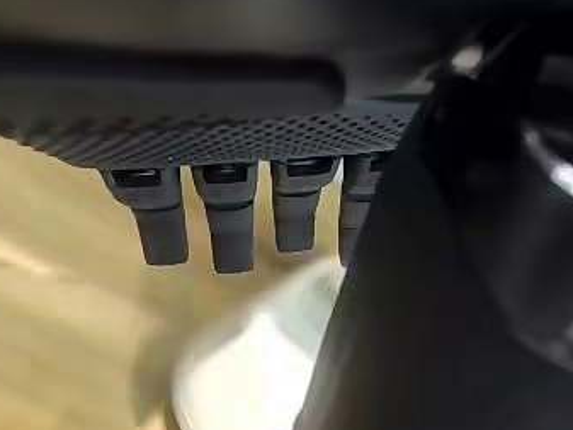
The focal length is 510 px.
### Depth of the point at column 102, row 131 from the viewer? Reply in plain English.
Its depth is about 7.7 centimetres.

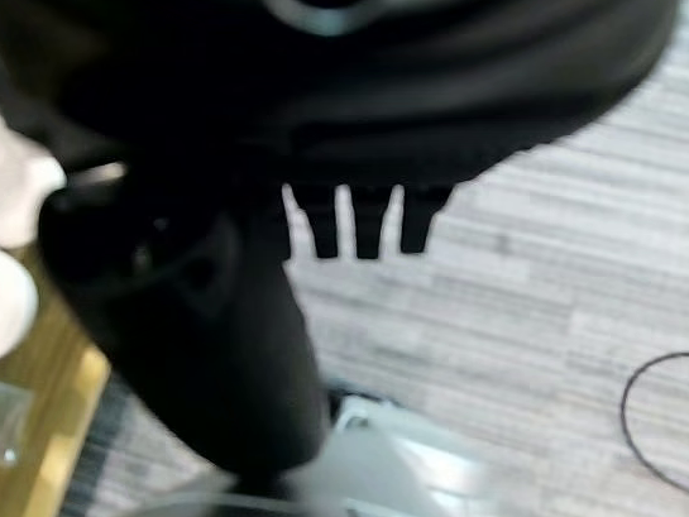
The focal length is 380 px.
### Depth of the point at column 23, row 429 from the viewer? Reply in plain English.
Its depth is about 46.5 centimetres.

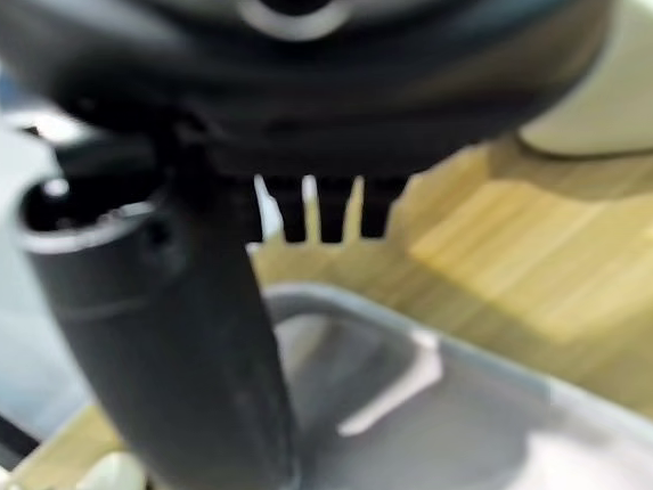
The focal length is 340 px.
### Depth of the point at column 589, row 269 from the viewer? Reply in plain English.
Its depth is about 10.9 centimetres.

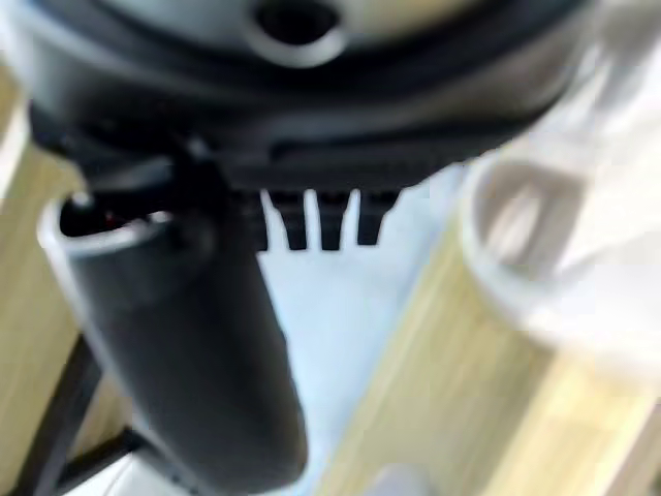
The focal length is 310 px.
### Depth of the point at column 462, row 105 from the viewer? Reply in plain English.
Its depth is about 5.0 centimetres.

